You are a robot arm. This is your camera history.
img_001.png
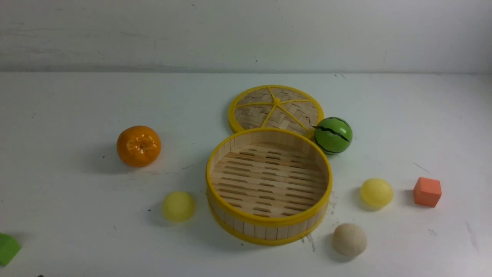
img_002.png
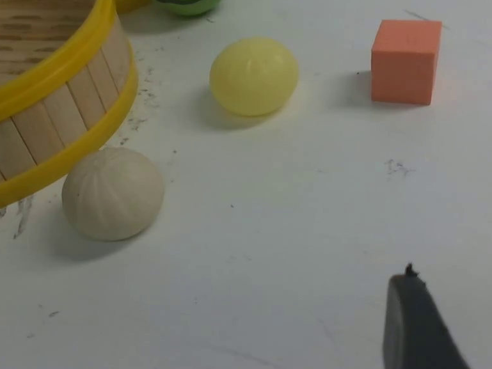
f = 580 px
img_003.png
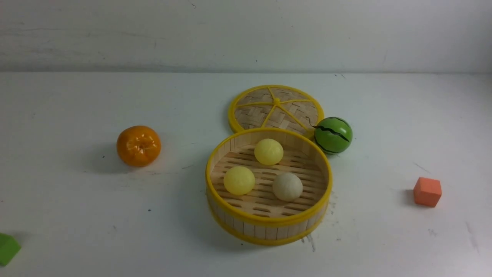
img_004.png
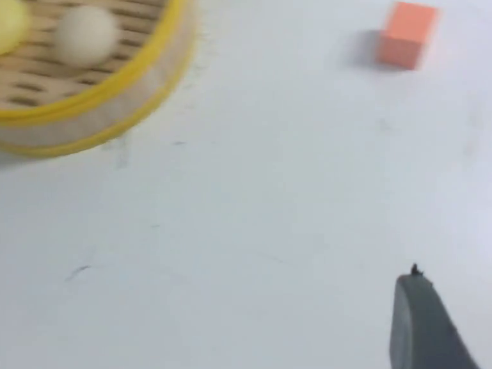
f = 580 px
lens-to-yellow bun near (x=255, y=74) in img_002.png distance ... 0.34 m.
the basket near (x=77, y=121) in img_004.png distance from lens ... 0.45 m.
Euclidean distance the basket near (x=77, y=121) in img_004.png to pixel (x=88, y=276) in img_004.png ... 0.12 m.
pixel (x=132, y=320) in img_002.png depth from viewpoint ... 0.27 m.
